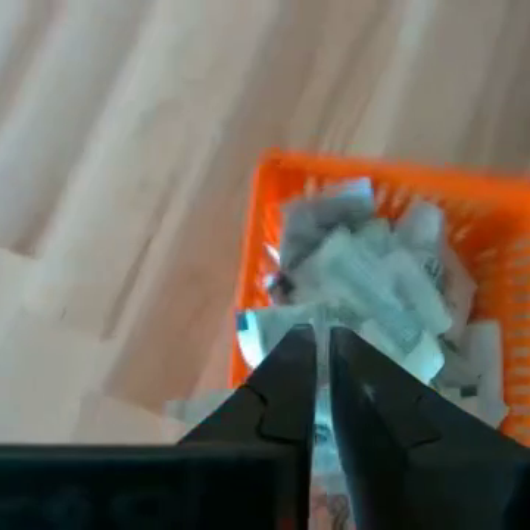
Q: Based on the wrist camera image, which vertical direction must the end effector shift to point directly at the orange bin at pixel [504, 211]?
Up

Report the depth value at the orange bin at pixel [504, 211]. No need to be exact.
About 19 cm

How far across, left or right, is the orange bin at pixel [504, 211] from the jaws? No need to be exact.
8 cm right

